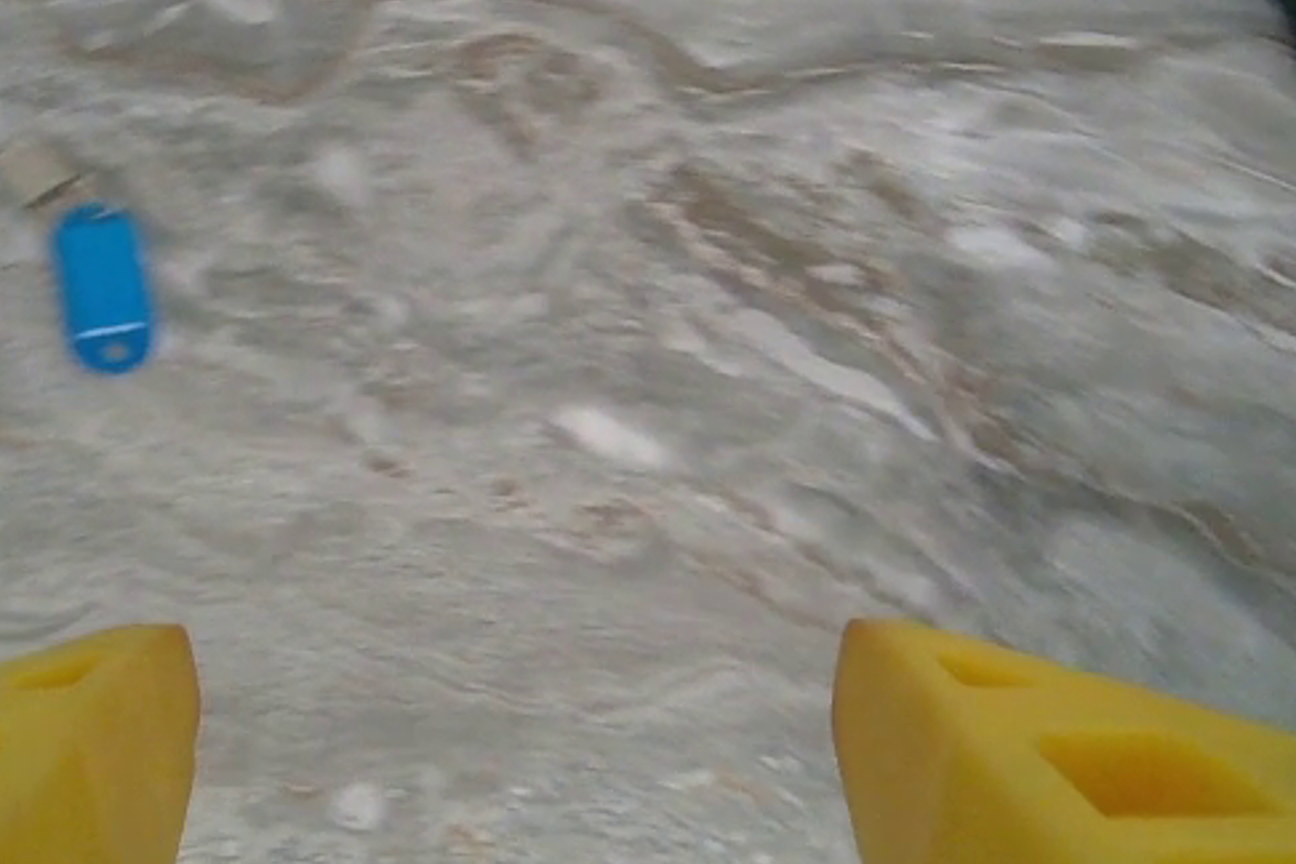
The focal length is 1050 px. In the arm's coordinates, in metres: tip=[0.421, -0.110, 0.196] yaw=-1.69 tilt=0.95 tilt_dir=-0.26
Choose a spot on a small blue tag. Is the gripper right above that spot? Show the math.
Small blue tag: at (105, 286)
Spot straight below the gripper: (362, 785)
Gap right in the picture ≈ -0.077 m
Gap up in the picture ≈ 0.119 m
Picture right, in the arm's axes = (cos(yaw), sin(yaw)) = (cos(-1.69), sin(-1.69)) = (-0.119, -0.993)
Picture up, in the arm's axes = (-sin(yaw), cos(yaw)) = (0.993, -0.119)
Move = gap right × picture right + gap up × picture up = -0.077 × (-0.119, -0.993) + 0.119 × (0.993, -0.119) = (0.127, 0.062) m
New position = tip + move = (0.421, -0.110) + (0.127, 0.062) = (0.548, -0.048) m
Length of the move = √(0.127² + 0.062²) = 0.141 m
Lined up (within 0.02 m)? 0.141 ≥ 0.02, so no
